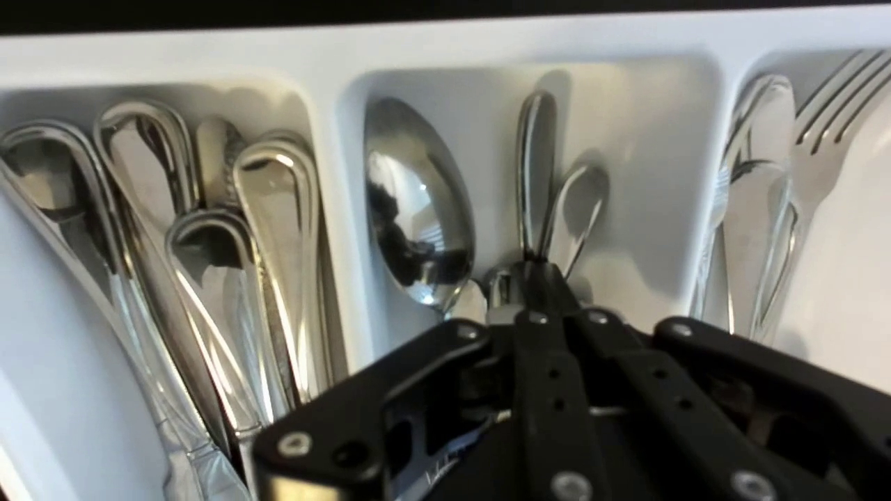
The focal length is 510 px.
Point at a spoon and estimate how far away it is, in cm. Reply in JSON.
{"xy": [419, 206], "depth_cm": 15.4}
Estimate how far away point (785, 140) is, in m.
0.165
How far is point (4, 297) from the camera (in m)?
0.147
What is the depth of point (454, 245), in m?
0.161
